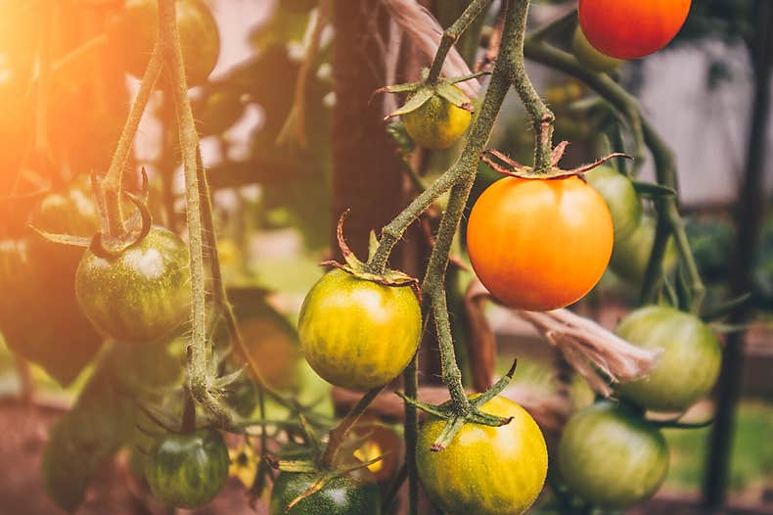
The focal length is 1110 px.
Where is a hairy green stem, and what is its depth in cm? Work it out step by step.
Pixel: (125, 146)
Endpoints: (106, 232), (160, 38)
Span in pixels = sqrt((160 - 106)^2 + (232 - 38)^2) = 201 px
True span: about 5.9 cm
Distance from the camera = focal length * true span / span in pixels = 1110 * 5.9 / 201 = 32.6 cm
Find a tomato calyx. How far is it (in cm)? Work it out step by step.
Pixel: (551, 172)
Endpoints: (488, 164), (629, 157)
Span in pixels = sqrt((629 - 488)^2 + (164 - 157)^2) = 141 px
True span: about 3.9 cm
Distance from the camera = focal length * true span / span in pixels = 1110 * 3.9 / 141 = 30.7 cm
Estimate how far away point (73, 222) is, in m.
0.384
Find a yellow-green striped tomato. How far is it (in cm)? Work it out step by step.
Pixel: (485, 465)
Endpoints: (422, 481), (547, 449)
Span in pixels = sqrt((547 - 422)^2 + (481 - 449)^2) = 129 px
True span: about 3.7 cm
Distance from the camera = focal length * true span / span in pixels = 1110 * 3.7 / 129 = 31.8 cm
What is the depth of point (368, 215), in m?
0.425
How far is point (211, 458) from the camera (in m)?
0.379
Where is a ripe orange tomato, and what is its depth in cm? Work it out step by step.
Pixel: (539, 241)
Endpoints: (467, 247), (612, 235)
Span in pixels = sqrt((612 - 467)^2 + (247 - 235)^2) = 145 px
True span: about 4.0 cm
Distance from the camera = focal length * true span / span in pixels = 1110 * 4.0 / 145 = 30.6 cm
